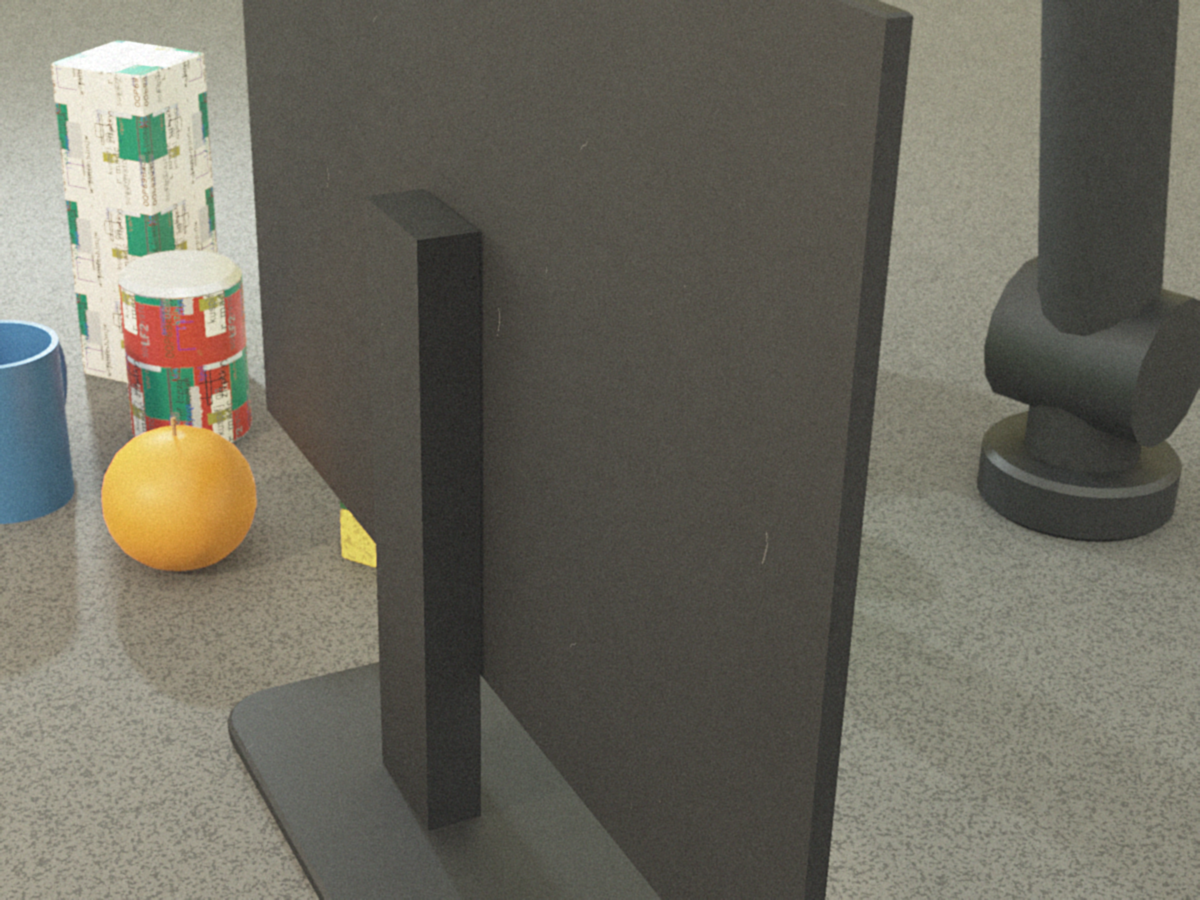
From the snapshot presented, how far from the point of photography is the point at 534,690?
73.1 cm

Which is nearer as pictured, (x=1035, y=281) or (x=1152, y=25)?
(x=1152, y=25)

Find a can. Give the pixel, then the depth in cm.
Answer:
(185, 343), 110.7 cm

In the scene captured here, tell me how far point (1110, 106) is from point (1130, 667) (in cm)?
28.9

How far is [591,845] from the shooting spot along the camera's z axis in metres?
0.795

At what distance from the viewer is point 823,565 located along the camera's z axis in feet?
1.692

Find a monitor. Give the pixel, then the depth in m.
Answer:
[576,430], 0.650 m

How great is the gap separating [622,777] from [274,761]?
236 millimetres

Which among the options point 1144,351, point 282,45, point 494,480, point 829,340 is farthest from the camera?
point 1144,351

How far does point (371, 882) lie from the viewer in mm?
770

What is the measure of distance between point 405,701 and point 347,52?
0.280 m

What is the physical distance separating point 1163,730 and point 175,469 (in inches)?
20.45

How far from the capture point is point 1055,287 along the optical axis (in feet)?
3.393

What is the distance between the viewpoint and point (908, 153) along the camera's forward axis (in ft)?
5.762

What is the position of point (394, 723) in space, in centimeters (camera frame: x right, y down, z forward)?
(-9.1, 12.1, 81.7)

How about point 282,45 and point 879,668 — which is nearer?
point 282,45

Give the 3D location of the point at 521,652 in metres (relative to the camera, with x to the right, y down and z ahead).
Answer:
(-0.031, 0.081, 0.736)

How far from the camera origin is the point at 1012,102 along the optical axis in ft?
6.330

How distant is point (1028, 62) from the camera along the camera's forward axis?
208.3 centimetres
